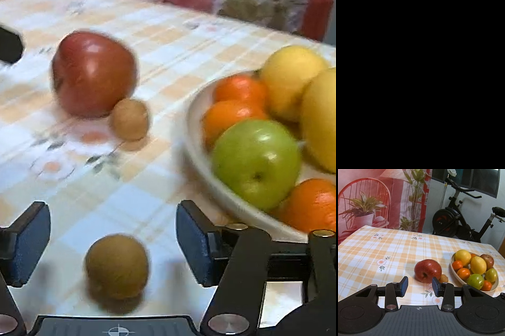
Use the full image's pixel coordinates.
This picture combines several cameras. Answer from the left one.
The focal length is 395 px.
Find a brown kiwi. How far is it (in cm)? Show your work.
Location: (116, 268)
Endpoints: (85, 267), (149, 267)
Span in the image = 149 - 85 = 64 px
True span ≈ 2.5 cm
Depth = focal length * true span / span in the image = 395 * 2.5 / 64 = 15.4 cm
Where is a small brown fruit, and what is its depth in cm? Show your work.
Location: (130, 120)
Endpoints: (128, 98), (131, 142)
Span in the image = sqrt((131 - 128)^2 + (142 - 98)^2) = 44 px
True span ≈ 2.8 cm
Depth = focal length * true span / span in the image = 395 * 2.8 / 44 = 25.1 cm
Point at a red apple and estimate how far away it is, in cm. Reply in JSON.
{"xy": [94, 74], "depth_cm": 24.8}
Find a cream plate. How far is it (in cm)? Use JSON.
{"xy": [196, 128], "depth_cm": 23.3}
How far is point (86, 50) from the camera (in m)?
0.254
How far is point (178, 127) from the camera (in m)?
0.271
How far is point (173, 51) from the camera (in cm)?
39.6
